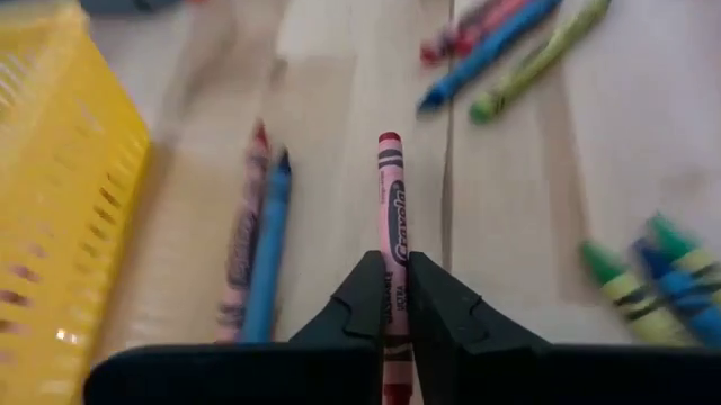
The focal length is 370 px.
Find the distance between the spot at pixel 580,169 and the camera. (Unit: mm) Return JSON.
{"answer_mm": 127}

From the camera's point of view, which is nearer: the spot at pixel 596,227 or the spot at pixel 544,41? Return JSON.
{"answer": "spot at pixel 596,227"}

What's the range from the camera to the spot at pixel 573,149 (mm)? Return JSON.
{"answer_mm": 131}

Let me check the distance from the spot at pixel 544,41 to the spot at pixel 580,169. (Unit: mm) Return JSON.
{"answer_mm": 66}

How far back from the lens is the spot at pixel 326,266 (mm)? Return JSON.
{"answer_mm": 126}

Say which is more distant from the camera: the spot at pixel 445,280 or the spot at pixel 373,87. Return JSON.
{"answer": "spot at pixel 373,87"}

